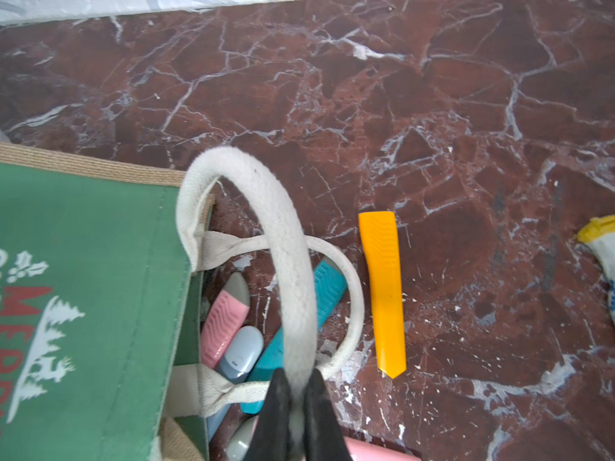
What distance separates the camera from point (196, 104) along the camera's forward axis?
1.106 feet

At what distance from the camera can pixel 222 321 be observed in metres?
0.239

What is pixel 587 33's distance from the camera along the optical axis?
0.328m

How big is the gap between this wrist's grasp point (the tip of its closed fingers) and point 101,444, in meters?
0.123

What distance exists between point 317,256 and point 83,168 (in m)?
0.207

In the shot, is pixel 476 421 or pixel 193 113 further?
pixel 193 113

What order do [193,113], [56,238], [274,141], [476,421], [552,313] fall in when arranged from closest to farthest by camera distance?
1. [56,238]
2. [476,421]
3. [552,313]
4. [274,141]
5. [193,113]

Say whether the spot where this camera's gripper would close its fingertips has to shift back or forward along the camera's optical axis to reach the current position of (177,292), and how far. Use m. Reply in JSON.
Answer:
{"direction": "forward", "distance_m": 0.075}

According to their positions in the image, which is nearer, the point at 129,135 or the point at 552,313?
the point at 552,313

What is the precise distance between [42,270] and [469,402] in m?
0.333

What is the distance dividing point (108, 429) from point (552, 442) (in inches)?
12.32

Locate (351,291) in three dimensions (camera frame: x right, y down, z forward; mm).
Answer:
(39, 52, 241)

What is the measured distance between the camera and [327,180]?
0.958 feet

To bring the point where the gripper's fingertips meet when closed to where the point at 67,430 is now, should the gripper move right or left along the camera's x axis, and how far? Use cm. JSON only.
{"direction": "left", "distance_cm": 12.5}

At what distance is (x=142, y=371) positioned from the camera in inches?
5.81

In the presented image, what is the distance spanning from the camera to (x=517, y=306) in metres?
0.243

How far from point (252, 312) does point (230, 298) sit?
27mm

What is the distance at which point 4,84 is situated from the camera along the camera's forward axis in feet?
1.230

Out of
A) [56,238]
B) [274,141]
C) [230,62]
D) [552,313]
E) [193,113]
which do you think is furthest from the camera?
[230,62]

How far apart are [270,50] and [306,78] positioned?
0.235 feet

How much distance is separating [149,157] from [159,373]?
0.853 feet

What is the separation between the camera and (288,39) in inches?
14.17

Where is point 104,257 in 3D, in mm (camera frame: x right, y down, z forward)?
(-140, 17, 172)

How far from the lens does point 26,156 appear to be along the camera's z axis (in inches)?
7.04

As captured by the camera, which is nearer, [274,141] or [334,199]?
[334,199]

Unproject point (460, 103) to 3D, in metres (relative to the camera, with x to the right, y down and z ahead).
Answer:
(0.176, -0.137, 0.311)

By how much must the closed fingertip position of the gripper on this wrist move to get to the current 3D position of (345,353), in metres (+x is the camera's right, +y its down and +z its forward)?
(0.037, 0.049, 0.132)
